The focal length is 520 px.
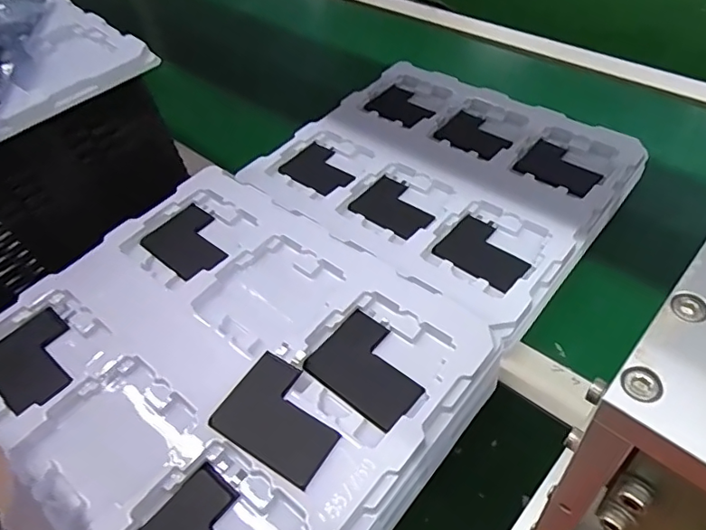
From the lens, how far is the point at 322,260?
0.41 meters

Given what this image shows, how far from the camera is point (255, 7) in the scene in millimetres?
876

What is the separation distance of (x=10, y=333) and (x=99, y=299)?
2.62 inches

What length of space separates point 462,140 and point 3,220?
1.394 feet

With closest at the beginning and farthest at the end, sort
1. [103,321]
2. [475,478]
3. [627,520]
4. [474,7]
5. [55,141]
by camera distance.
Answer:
1. [627,520]
2. [475,478]
3. [103,321]
4. [55,141]
5. [474,7]

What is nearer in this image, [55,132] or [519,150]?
[55,132]

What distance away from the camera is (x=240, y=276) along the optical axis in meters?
0.42

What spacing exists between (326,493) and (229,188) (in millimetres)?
294

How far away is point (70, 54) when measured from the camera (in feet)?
1.63

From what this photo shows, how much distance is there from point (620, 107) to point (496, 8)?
11.30 inches

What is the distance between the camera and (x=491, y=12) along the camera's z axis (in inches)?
31.85

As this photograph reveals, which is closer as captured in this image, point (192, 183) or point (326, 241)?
point (326, 241)

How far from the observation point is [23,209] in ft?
1.50

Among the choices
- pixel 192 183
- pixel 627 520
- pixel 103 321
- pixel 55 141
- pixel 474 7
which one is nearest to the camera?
pixel 627 520

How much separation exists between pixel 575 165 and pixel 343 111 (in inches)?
10.37

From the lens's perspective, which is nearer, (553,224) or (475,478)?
(475,478)

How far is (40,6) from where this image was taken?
0.50 m

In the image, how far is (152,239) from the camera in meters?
0.46

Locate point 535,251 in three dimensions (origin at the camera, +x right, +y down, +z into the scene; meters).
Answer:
(0.156, -0.011, 0.436)

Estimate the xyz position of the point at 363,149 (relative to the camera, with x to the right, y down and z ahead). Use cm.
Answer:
(1.2, -12.2, 55.6)

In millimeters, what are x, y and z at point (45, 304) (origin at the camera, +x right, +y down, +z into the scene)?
(-232, 30, 416)

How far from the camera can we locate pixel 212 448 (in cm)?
32.4

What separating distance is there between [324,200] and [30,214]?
24.8cm
